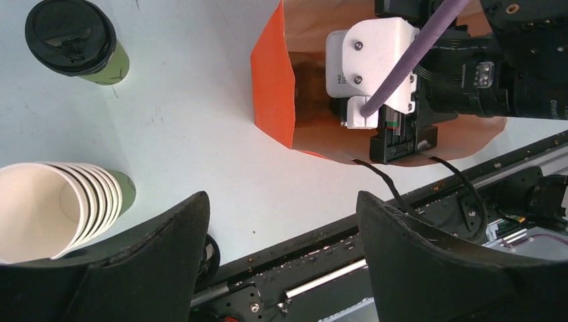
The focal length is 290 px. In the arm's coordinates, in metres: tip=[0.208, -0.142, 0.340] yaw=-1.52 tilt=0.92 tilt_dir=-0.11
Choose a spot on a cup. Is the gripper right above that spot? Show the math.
Cup: pixel (34, 208)
Spot straight below the gripper: (244, 177)
Gap right in the picture ~ -0.211 m
Gap up in the picture ~ -0.021 m
Picture right, in the arm's axes = (cos(yaw), sin(yaw)) = (cos(-1.52), sin(-1.52)) = (0.051, -0.999)
Picture up, in the arm's axes = (-sin(yaw), cos(yaw)) = (0.999, 0.051)
Move = gap right * picture right + gap up * picture up = -0.211 * (0.051, -0.999) + (-0.021) * (0.999, 0.051) = (-0.032, 0.210) m
Target = tip + move = (0.208, -0.142) + (-0.032, 0.210) = (0.176, 0.068) m
Length of the move = sqrt((-0.032)**2 + 0.210**2) = 0.212 m
Lined up (within 0.02 m)? 0.212 >= 0.02, so no
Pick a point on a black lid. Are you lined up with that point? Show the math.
Black lid: pixel (69, 29)
Spot straight below the gripper: (244, 177)
Gap right in the picture ~ -0.202 m
Gap up in the picture ~ 0.174 m
Picture right, in the arm's axes = (cos(yaw), sin(yaw)) = (cos(-1.52), sin(-1.52)) = (0.051, -0.999)
Picture up, in the arm's axes = (-sin(yaw), cos(yaw)) = (0.999, 0.051)
Move = gap right * picture right + gap up * picture up = -0.202 * (0.051, -0.999) + 0.174 * (0.999, 0.051) = (0.164, 0.211) m
Target = tip + move = (0.208, -0.142) + (0.164, 0.211) = (0.372, 0.069) m
Length of the move = sqrt(0.164**2 + 0.211**2) = 0.267 m
Lined up (within 0.02 m)? 0.267 >= 0.02, so no
